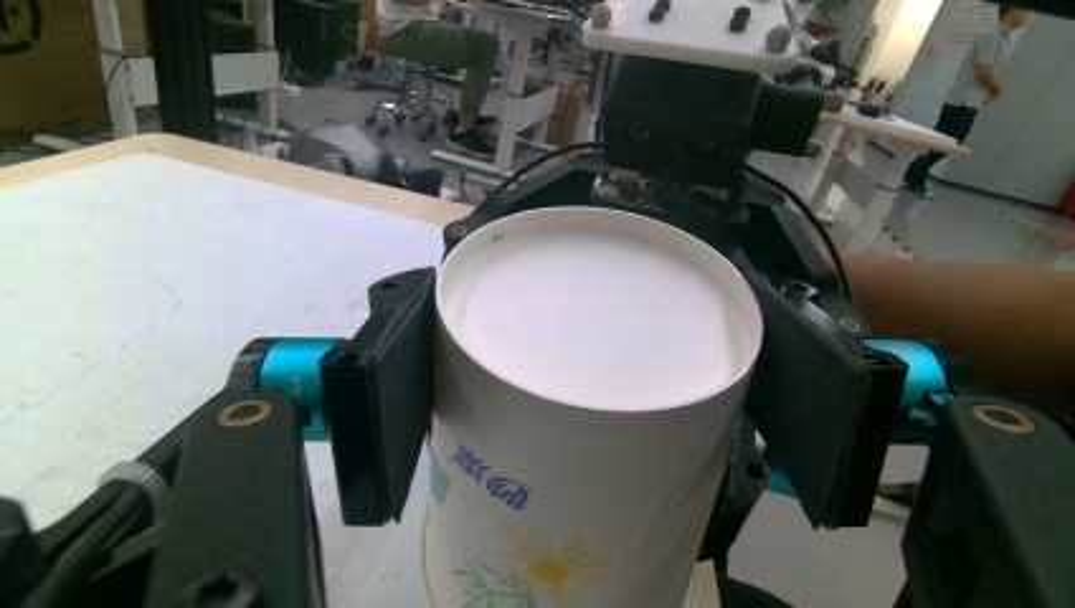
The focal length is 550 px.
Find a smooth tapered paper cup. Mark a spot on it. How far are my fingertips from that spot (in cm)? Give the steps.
Where the fingertips would meet: pixel (588, 334), depth ≈ 11.2 cm
Smooth tapered paper cup: pixel (599, 338), depth ≈ 9.1 cm
Ahead = object depth - fingertip depth = 9.1 - 11.2 = -2.1 cm
Right of the fingertips ≈ 0.0 cm
Down from the fingertips ≈ -0.1 cm
Straight-line distance = sqrt(ahead^2 + right^2 + down^2) = sqrt((-2.1)^2 + 0.0^2 + (-0.1)^2) = 2.1 cm
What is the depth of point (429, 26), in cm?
275.1
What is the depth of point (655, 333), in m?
0.09
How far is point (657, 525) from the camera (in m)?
0.09
